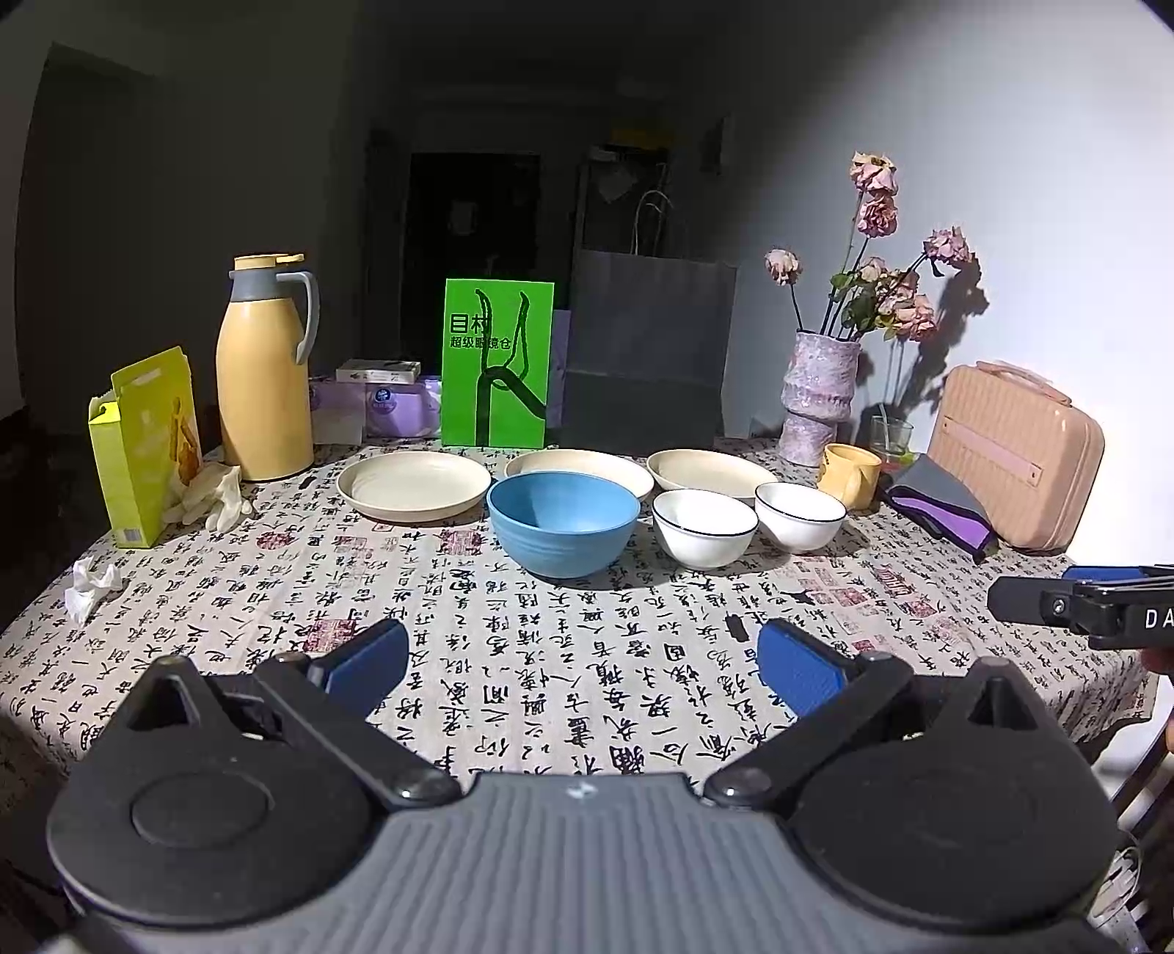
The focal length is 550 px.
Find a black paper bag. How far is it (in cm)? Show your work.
Location: (650, 323)
Endpoints: (568, 348), (724, 364)
Size in the image = sqrt((724 - 568)^2 + (364 - 348)^2) = 157 px
True size: about 25.8 cm
Distance from the camera = focal length * true size / size in the image = 550 * 25.8 / 157 = 90.4 cm
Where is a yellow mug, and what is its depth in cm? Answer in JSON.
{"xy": [850, 472], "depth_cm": 75.7}
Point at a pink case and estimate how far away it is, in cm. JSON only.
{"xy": [1009, 435], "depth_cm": 68.3}
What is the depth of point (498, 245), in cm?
462.3
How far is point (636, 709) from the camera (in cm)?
38.3
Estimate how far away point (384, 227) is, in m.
3.858
